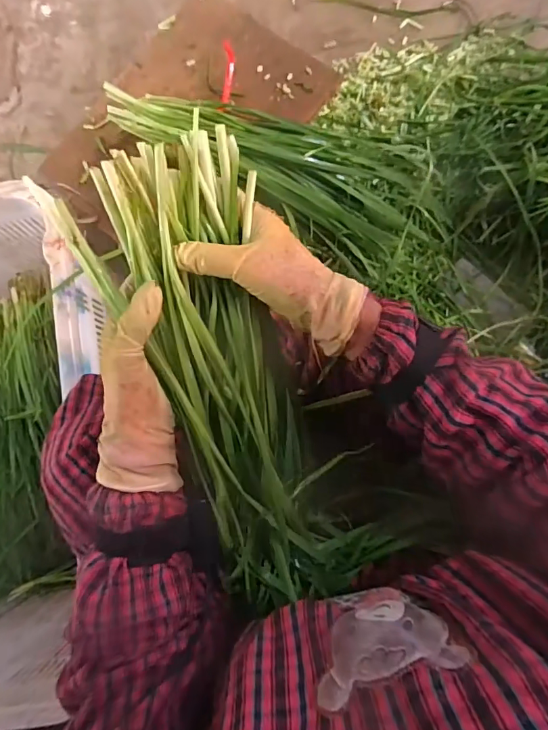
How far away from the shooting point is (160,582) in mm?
350

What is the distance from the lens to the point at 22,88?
1.057 m

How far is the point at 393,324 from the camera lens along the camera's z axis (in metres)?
0.310

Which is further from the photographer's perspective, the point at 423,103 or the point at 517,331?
the point at 423,103

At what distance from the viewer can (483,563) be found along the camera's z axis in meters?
0.291

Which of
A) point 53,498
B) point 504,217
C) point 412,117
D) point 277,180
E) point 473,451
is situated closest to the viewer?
point 473,451

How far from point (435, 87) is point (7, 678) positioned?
4.216 ft

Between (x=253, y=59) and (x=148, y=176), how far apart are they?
54.4cm

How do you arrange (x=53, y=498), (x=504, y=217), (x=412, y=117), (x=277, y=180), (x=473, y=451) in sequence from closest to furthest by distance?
(x=473, y=451) → (x=53, y=498) → (x=277, y=180) → (x=504, y=217) → (x=412, y=117)

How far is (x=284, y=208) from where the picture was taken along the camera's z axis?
644 mm

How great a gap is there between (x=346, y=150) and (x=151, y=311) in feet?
1.617

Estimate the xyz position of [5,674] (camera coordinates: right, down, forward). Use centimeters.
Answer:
(-37.9, 43.8, 61.0)

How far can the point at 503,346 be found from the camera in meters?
0.773

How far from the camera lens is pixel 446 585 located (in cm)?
29.6

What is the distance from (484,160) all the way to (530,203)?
0.468ft

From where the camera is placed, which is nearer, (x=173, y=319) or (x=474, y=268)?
(x=173, y=319)

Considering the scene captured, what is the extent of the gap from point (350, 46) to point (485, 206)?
50.9cm

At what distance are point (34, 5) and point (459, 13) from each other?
1025 millimetres

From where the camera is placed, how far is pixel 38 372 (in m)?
0.766

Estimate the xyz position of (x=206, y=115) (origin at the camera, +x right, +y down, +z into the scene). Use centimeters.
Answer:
(-10.3, -38.1, 66.1)

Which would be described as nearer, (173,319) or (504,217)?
(173,319)

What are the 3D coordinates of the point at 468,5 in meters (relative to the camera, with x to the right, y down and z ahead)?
(0.431, -0.799, 0.959)

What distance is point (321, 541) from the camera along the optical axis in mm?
430
